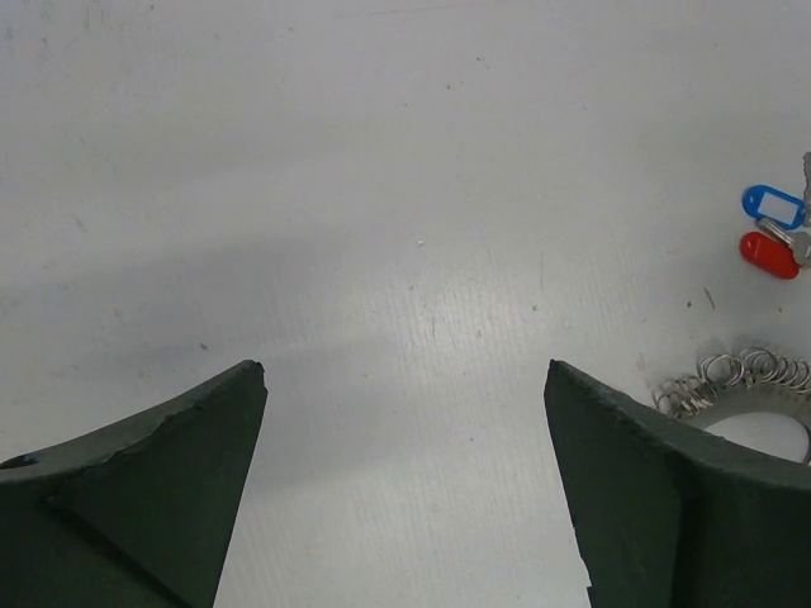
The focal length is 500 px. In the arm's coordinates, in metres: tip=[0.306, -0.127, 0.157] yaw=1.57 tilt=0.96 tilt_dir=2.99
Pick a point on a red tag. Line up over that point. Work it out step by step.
Red tag: pixel (769, 252)
Going straight down, the gripper lands at: (358, 355)
Gap right in the picture ~ 0.280 m
Gap up in the picture ~ 0.071 m
Picture right, in the arm's axes = (cos(yaw), sin(yaw)) = (cos(1.57), sin(1.57)) = (0.001, 1.000)
Picture up, in the arm's axes = (-sin(yaw), cos(yaw)) = (-1.000, 0.001)
Move = gap right * picture right + gap up * picture up = 0.280 * (0.001, 1.000) + 0.071 * (-1.000, 0.001) = (-0.071, 0.280) m
Target = tip + move = (0.306, -0.127) + (-0.071, 0.280) = (0.235, 0.153) m
Length of the move = sqrt((-0.071)**2 + 0.280**2) = 0.289 m
Lined up to begin with (within 0.02 m)? 0.289 >= 0.02, so no
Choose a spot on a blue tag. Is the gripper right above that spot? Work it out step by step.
Blue tag: pixel (773, 203)
Going straight down, the gripper lands at: (358, 355)
Gap right in the picture ~ 0.282 m
Gap up in the picture ~ 0.105 m
Picture right, in the arm's axes = (cos(yaw), sin(yaw)) = (cos(1.57), sin(1.57)) = (0.001, 1.000)
Picture up, in the arm's axes = (-sin(yaw), cos(yaw)) = (-1.000, 0.001)
Move = gap right * picture right + gap up * picture up = 0.282 * (0.001, 1.000) + 0.105 * (-1.000, 0.001) = (-0.105, 0.282) m
Target = tip + move = (0.306, -0.127) + (-0.105, 0.282) = (0.201, 0.155) m
Length of the move = sqrt((-0.105)**2 + 0.282**2) = 0.301 m
Lined up (within 0.02 m)? 0.301 >= 0.02, so no
